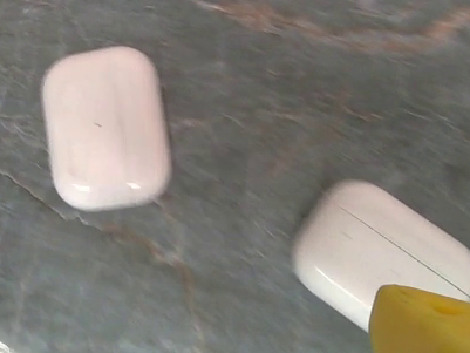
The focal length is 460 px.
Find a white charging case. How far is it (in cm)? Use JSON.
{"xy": [362, 242], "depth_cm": 15.5}
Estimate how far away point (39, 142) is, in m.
0.19
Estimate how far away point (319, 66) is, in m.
0.18
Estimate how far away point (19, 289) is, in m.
0.18
